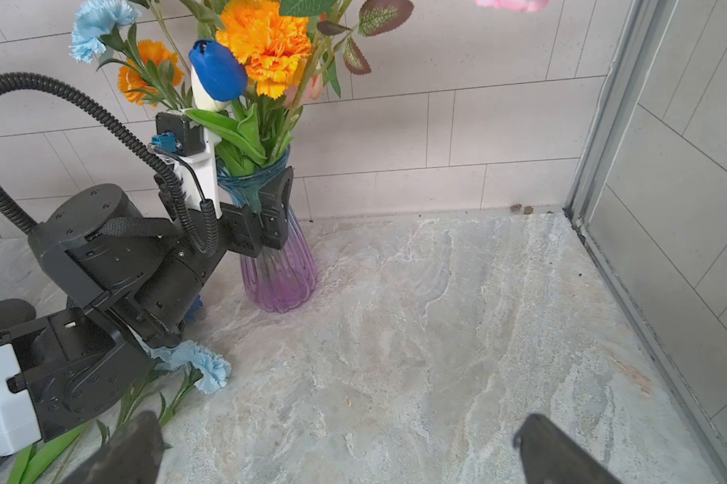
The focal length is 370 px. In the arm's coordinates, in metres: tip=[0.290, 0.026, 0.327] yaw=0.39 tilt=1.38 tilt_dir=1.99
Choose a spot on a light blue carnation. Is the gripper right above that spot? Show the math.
Light blue carnation: pixel (206, 367)
Where the gripper would land: below the image
Error right in the image ≈ -0.199 m
Error up in the image ≈ 0.192 m
Image right, in the arm's axes = (cos(yaw), sin(yaw)) = (cos(0.39), sin(0.39)) = (0.925, 0.380)
Image up, in the arm's axes = (-sin(yaw), cos(yaw)) = (-0.380, 0.925)
Move = error right × image right + error up × image up = -0.199 × (0.925, 0.380) + 0.192 × (-0.380, 0.925) = (-0.257, 0.102) m
Goal = tip + move = (0.290, 0.026) + (-0.257, 0.102) = (0.033, 0.128) m
Distance to move = √((-0.257)² + 0.102²) = 0.277 m
Lined up (within 0.02 m)? 0.277 ≥ 0.02, so no
